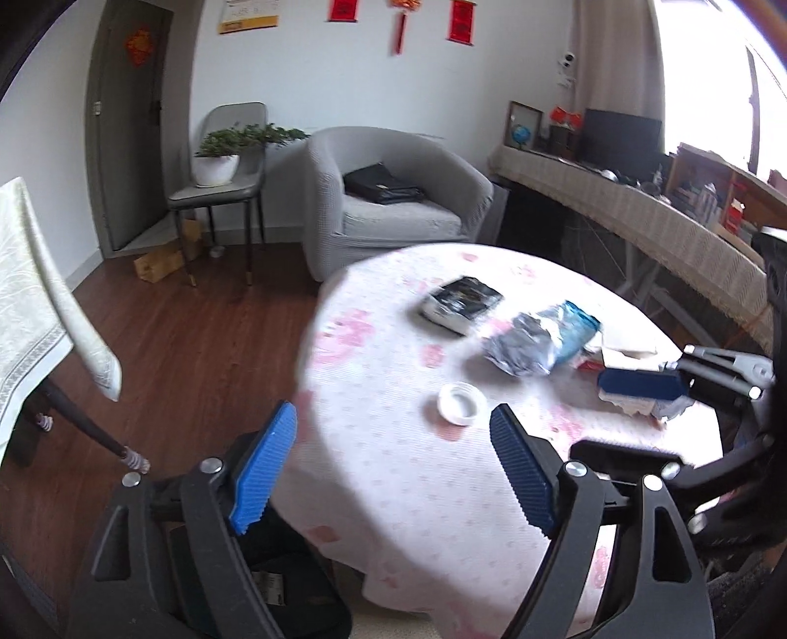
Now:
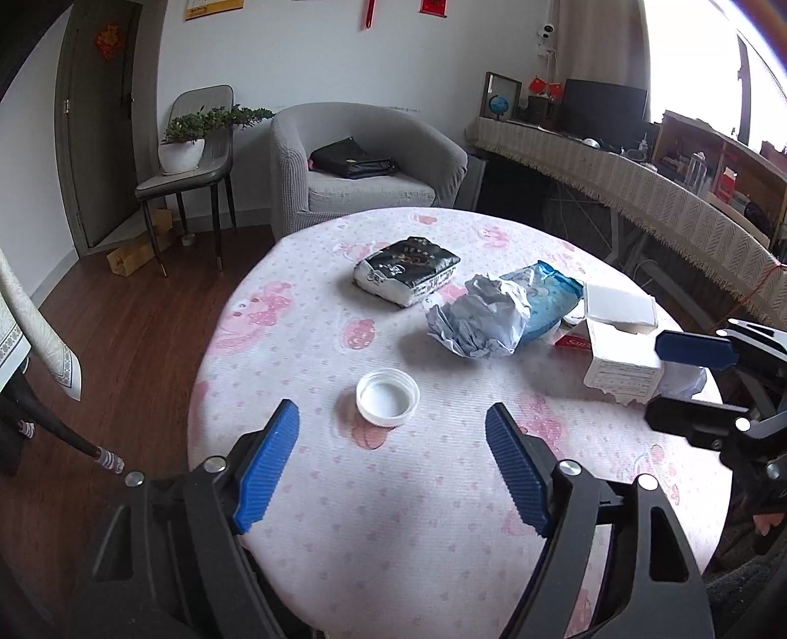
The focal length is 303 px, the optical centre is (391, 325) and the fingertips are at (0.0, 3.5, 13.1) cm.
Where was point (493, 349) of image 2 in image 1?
[534, 370]
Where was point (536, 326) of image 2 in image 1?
[564, 353]
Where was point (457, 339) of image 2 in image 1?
[508, 362]
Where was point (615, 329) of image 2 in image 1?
[623, 356]
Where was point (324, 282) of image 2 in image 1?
[396, 311]
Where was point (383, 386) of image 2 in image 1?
[456, 396]
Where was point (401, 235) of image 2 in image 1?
[452, 272]
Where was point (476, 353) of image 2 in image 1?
[521, 372]
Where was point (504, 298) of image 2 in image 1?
[544, 332]
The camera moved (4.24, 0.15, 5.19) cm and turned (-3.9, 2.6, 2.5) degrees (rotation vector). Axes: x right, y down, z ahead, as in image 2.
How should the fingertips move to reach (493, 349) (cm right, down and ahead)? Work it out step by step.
Same point in image 1: (534, 370)
Lens distortion: too large to triangulate
Depth ≈ 16.6 cm
Right of the camera ≈ 5.8 cm
Down from the camera ≈ 1.4 cm
Offset = (right, down, depth) - fingertips = (5.8, 1.4, 16.6) - (0.0, 3.5, 13.1) = (5.8, -2.1, 3.5) cm
Would closing now pinch that exact spot? no
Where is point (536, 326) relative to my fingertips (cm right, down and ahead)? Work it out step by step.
Same point in image 1: (564, 353)
Lens distortion: too large to triangulate
Depth ≈ 18.0 cm
Right of the camera ≈ 9.4 cm
Down from the camera ≈ 0.0 cm
Offset = (right, down, depth) - fingertips = (9.4, 0.0, 18.0) - (0.0, 3.5, 13.1) = (9.4, -3.5, 4.9) cm
Would closing now pinch that exact spot? no
